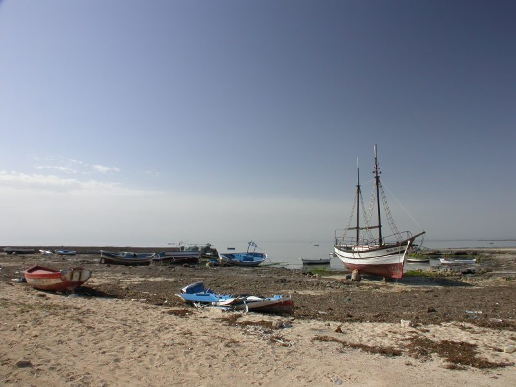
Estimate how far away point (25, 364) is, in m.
7.782
